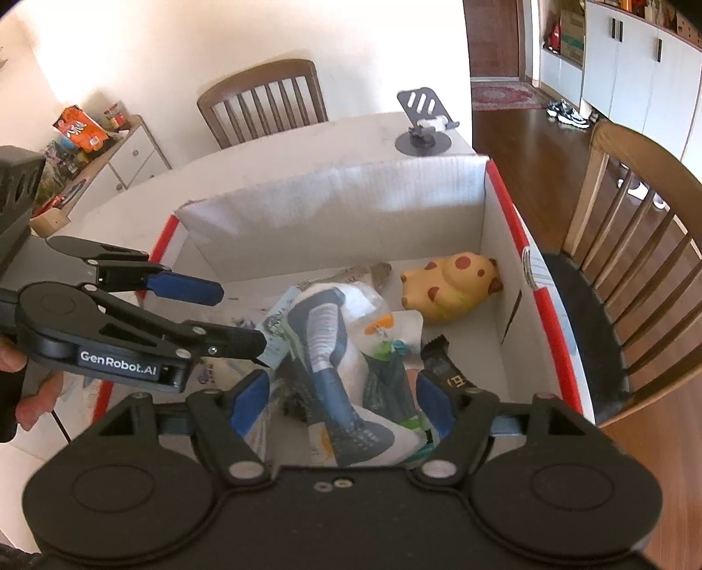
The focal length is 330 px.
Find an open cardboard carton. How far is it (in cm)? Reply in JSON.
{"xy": [333, 219], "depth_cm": 27.3}
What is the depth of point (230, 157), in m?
0.536
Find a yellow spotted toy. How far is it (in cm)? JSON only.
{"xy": [452, 285], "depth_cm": 22.4}
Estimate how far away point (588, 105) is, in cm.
151.2
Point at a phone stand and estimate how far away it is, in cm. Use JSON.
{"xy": [423, 131], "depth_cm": 36.8}
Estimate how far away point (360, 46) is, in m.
0.878
